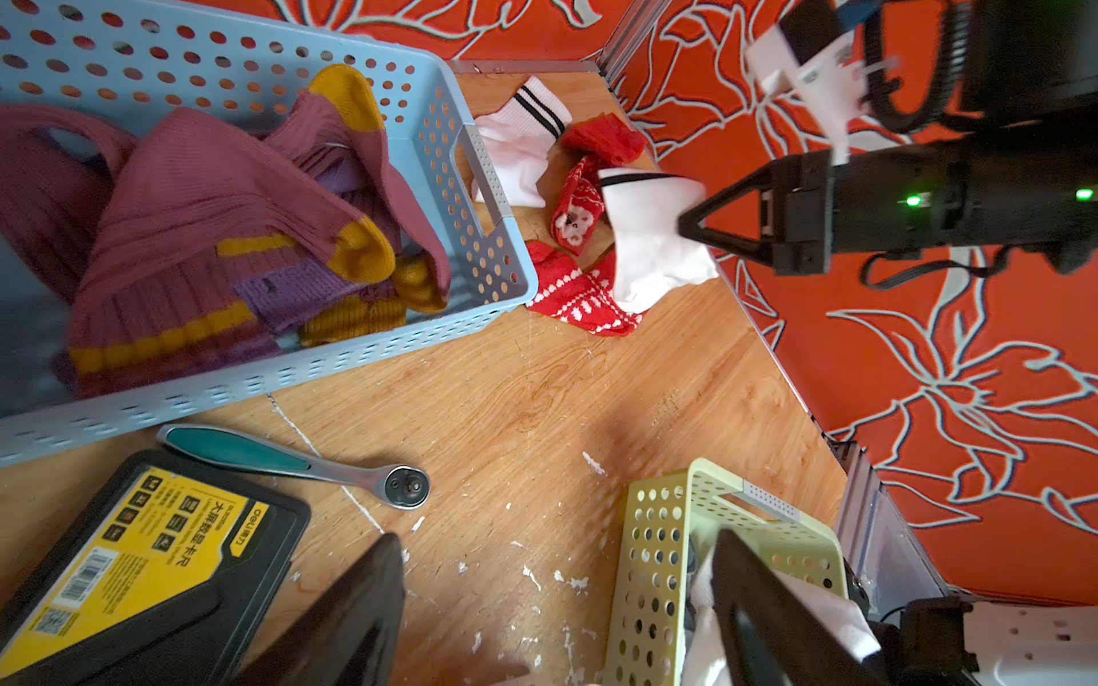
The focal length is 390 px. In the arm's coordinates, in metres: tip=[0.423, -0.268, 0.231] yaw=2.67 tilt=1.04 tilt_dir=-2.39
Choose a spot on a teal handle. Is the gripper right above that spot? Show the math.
Teal handle: at (286, 462)
Going straight down, the gripper lands at: (396, 546)
Offset right in the picture: about -0.073 m
Offset up in the picture: about 0.042 m
Picture right, in the arm's axes = (cos(yaw), sin(yaw)) = (cos(2.67), sin(2.67)) = (-0.891, 0.454)
Picture up, in the arm's axes = (-sin(yaw), cos(yaw)) = (-0.454, -0.891)
Move = offset right * picture right + offset up * picture up = -0.073 * (-0.891, 0.454) + 0.042 * (-0.454, -0.891) = (0.046, -0.071) m
Target = tip + move = (0.423, -0.268) + (0.046, -0.071) = (0.469, -0.339) m
Distance to move = sqrt(0.046^2 + (-0.071)^2) = 0.085 m
Lined up (within 0.02 m)? 0.085 >= 0.02, so no
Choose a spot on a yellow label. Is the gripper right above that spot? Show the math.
Yellow label: at (136, 565)
Going straight down, the gripper lands at: (396, 546)
Offset right in the picture: about -0.118 m
Offset up in the picture: about -0.007 m
Picture right, in the arm's axes = (cos(yaw), sin(yaw)) = (cos(2.67), sin(2.67)) = (-0.891, 0.454)
Picture up, in the arm's axes = (-sin(yaw), cos(yaw)) = (-0.454, -0.891)
Move = offset right * picture right + offset up * picture up = -0.118 * (-0.891, 0.454) + (-0.007) * (-0.454, -0.891) = (0.108, -0.047) m
Target = tip + move = (0.423, -0.268) + (0.108, -0.047) = (0.531, -0.315) m
Distance to move = sqrt(0.108^2 + (-0.047)^2) = 0.118 m
Lined up (within 0.02 m)? 0.118 >= 0.02, so no
